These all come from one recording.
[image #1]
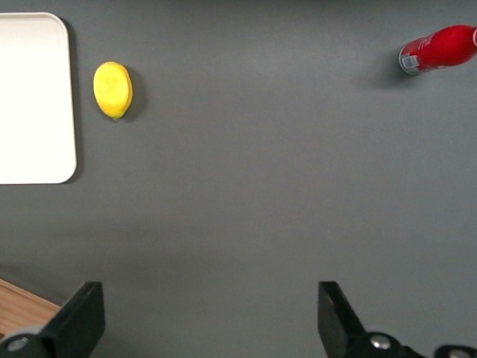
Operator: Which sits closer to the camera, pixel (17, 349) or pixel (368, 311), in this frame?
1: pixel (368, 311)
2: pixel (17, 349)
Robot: 2
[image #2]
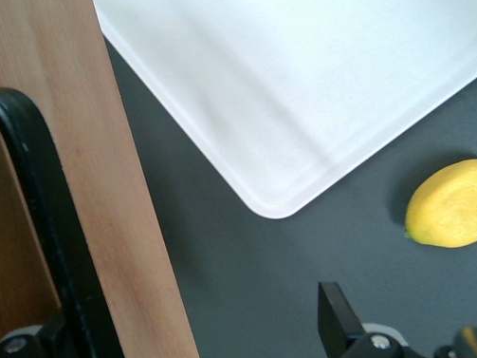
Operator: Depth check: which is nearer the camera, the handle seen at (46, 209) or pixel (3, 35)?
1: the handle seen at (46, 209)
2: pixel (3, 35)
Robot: 1
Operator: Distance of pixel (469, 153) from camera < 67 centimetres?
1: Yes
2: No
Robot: 1
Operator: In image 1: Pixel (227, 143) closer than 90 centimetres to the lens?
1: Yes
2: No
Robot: 1
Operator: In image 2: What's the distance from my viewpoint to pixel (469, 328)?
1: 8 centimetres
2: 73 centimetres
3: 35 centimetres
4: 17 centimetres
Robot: 3
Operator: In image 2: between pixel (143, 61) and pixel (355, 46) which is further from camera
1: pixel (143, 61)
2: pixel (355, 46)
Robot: 1
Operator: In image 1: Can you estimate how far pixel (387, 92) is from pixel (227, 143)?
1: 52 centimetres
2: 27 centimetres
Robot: 2
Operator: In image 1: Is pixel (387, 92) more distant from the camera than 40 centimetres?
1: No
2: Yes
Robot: 2
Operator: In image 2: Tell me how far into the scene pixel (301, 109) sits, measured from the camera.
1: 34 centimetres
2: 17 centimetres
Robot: 1
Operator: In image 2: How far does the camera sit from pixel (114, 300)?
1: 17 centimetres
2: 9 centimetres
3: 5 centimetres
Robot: 1
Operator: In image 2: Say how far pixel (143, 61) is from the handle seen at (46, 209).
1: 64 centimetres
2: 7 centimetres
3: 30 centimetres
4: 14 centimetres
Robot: 3
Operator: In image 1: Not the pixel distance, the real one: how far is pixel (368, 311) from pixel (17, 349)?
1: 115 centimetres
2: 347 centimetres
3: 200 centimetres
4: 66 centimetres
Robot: 4
